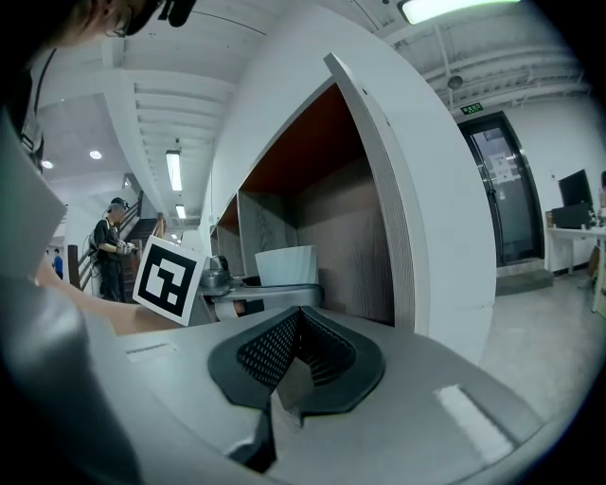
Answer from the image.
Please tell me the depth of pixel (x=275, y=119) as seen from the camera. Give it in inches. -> Around 15.7 inches.
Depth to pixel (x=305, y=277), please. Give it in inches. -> Around 6.4 inches.
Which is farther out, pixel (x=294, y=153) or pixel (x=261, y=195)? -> Pixel (x=261, y=195).
